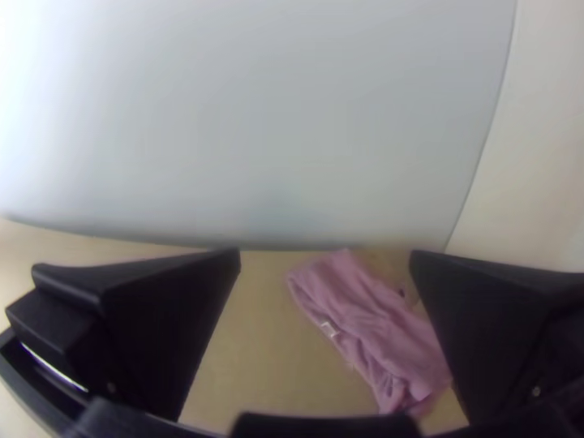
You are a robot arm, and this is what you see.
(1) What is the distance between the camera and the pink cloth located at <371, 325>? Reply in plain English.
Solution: It's 36.7 cm away.
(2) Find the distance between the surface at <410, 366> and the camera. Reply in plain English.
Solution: Approximately 30.1 cm.
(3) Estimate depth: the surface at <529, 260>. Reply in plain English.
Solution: 91.8 cm, roughly.
